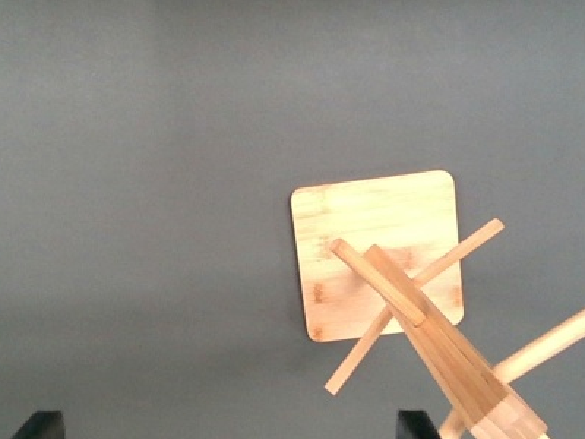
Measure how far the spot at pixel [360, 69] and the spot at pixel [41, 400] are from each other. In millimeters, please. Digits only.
480

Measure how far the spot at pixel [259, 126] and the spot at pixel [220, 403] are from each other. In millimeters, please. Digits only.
295

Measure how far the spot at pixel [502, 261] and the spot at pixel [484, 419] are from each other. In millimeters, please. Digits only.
371

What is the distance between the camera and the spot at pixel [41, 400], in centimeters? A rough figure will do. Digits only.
59

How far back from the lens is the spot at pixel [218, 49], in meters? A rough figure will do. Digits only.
0.55

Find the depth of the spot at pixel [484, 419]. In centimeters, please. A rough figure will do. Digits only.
25

